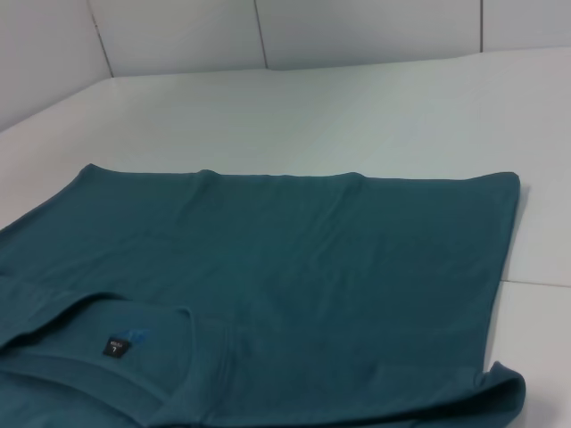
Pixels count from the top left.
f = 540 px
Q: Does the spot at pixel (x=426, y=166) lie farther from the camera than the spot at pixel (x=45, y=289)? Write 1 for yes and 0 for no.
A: 1
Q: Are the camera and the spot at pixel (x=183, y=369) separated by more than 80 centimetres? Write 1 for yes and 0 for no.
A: 0
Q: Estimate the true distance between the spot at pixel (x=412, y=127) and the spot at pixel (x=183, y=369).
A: around 46.1 centimetres
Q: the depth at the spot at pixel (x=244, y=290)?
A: around 45.0 centimetres
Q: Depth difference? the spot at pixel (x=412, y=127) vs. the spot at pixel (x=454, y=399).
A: around 38.7 centimetres
